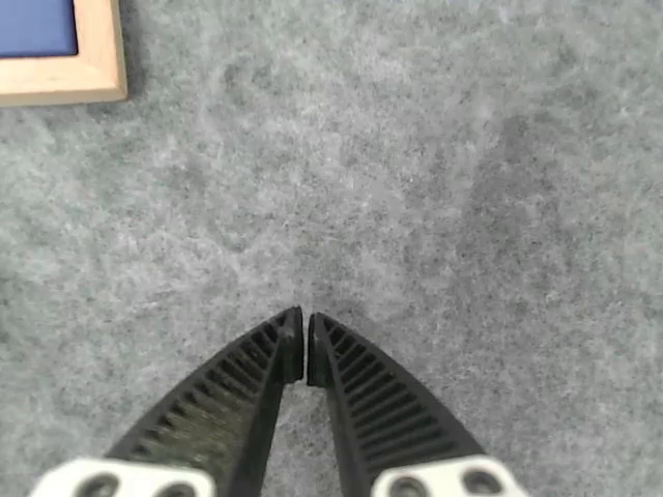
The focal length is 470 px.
1. For this image, determine the depth of the point at (x=242, y=238).
137 millimetres.
2. Which is at a greater distance from the camera, the point at (x=66, y=356) or the point at (x=512, y=228)?
the point at (x=512, y=228)
3. Is the point at (x=353, y=120) out past 90 millimetres from the camera? Reply YES or NO.
YES.
4. How far off is the point at (x=333, y=37) from whoever took this picture?
Maybe 147 millimetres.
5. What is the depth value of the point at (x=126, y=115)?
Roughly 135 millimetres from the viewpoint.
6. Would you say the point at (x=116, y=462) lies more than 50 millimetres from where the camera is? Reply YES or NO.
YES.
7. Taking depth into account, what's the distance between the point at (x=353, y=120) and the point at (x=116, y=462)?
About 110 millimetres.
8. how far is the point at (x=126, y=115) from the point at (x=66, y=356) in real life
It comes to 69 millimetres.
